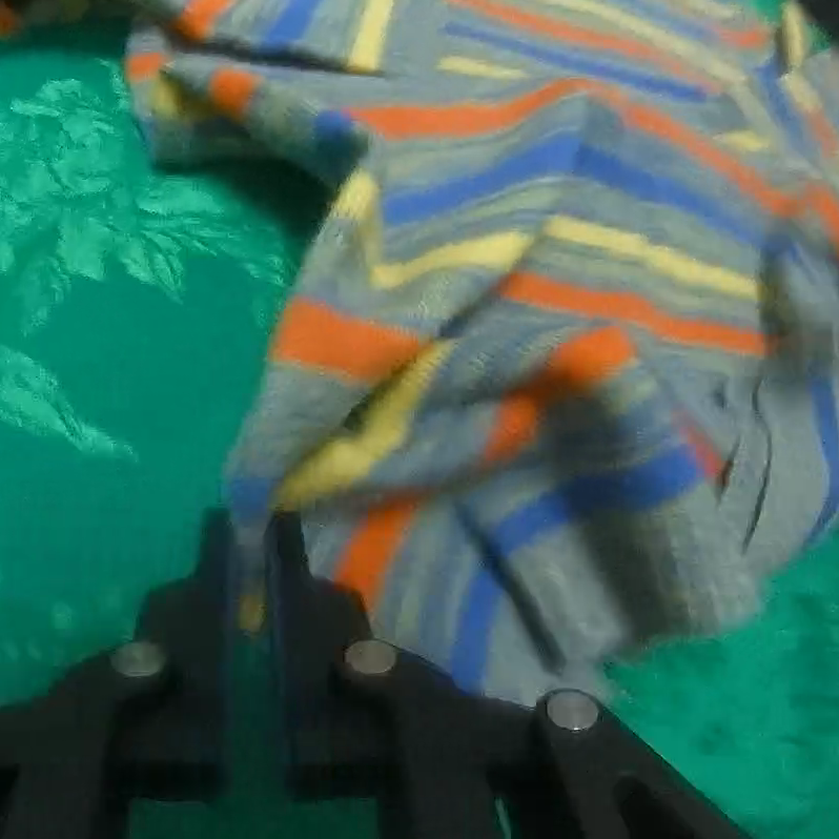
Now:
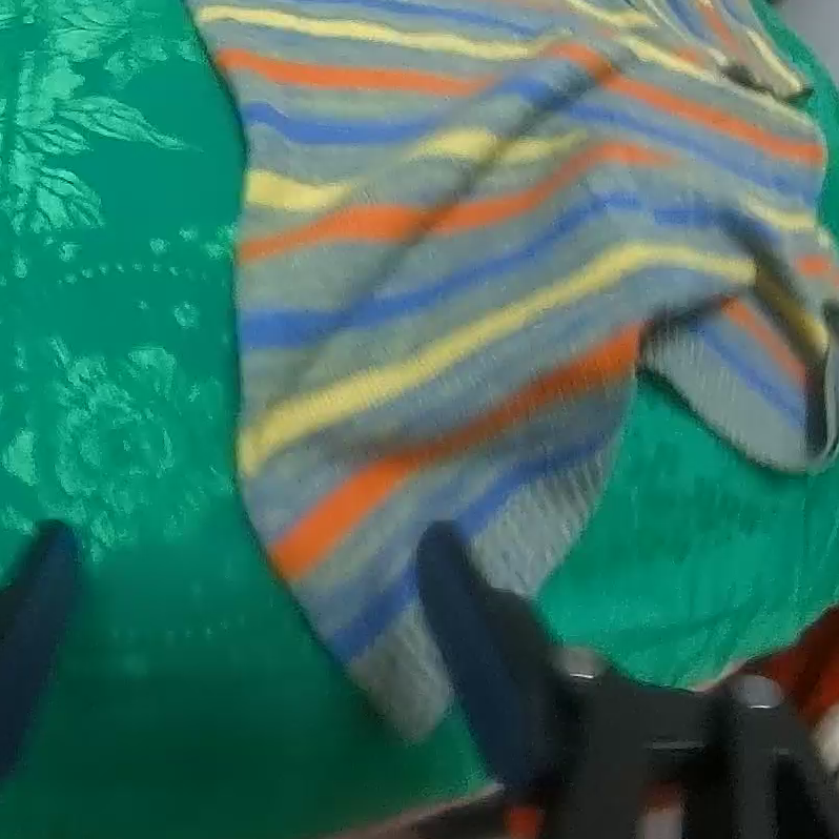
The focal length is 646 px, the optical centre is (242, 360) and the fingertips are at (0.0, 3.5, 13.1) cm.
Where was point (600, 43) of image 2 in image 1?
[708, 182]
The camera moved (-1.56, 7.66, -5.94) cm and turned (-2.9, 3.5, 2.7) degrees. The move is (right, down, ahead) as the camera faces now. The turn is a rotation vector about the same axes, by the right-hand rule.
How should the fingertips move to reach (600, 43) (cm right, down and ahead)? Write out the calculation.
Match in image 1: (708, 182)
Lens distortion: too large to triangulate
Estimated depth ≈ 23.4 cm
Right of the camera ≈ 16.3 cm
Down from the camera ≈ -14.4 cm
From the fingertips = (right, down, depth) - fingertips = (16.3, -14.4, 23.4) - (0.0, 3.5, 13.1) = (16.3, -17.9, 10.3) cm
Between the fingers? no
